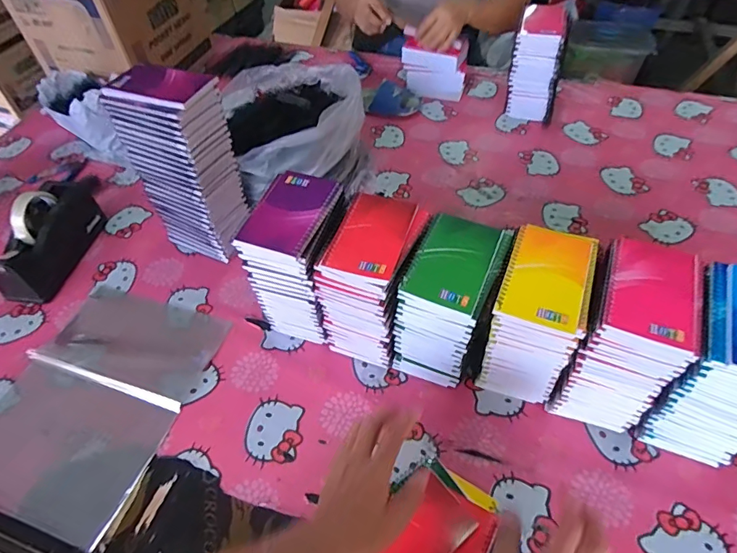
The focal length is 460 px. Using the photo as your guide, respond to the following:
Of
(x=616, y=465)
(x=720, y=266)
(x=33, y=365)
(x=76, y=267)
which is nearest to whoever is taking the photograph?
(x=720, y=266)

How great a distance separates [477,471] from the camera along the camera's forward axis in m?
0.572

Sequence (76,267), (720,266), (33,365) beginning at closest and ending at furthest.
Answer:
(720,266)
(33,365)
(76,267)

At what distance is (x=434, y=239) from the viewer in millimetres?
543

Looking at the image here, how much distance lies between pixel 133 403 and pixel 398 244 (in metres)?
0.434

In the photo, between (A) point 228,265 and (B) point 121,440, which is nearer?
(B) point 121,440

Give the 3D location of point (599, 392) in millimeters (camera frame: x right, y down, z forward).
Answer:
(274, 138, 547)

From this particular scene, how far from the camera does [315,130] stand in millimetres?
782

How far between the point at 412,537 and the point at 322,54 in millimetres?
1239

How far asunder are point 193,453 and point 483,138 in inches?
32.87

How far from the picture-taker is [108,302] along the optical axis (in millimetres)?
776

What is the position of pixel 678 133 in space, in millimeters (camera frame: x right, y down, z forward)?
(675, -311, 1006)

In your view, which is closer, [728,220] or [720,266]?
[720,266]

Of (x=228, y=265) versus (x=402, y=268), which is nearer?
(x=402, y=268)

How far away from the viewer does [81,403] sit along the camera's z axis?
0.649 meters

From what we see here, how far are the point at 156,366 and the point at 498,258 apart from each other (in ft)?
1.687

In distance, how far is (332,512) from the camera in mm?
421

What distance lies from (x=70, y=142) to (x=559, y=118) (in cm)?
113.3

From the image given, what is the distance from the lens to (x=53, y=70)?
3.656ft

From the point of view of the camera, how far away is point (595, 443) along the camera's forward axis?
1.934ft

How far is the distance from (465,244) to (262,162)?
393 mm

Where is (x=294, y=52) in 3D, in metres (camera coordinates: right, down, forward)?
(-0.210, -0.633, 1.306)

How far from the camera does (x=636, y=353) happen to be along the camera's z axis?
0.474 meters
